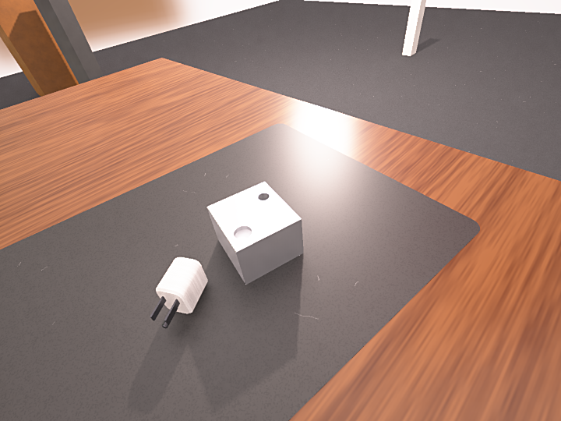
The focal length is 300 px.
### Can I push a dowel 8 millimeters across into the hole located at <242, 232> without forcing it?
yes

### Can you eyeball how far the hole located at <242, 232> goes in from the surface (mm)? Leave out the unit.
4

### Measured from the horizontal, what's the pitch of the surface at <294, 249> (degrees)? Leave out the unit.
90

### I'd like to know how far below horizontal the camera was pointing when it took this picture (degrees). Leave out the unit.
43

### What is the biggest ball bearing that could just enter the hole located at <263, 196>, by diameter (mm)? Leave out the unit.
11

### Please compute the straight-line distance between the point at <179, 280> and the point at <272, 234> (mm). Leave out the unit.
83

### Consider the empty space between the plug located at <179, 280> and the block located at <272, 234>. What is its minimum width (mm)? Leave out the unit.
28

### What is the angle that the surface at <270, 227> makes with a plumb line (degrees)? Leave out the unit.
90

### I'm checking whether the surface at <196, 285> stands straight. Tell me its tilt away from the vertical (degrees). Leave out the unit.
0

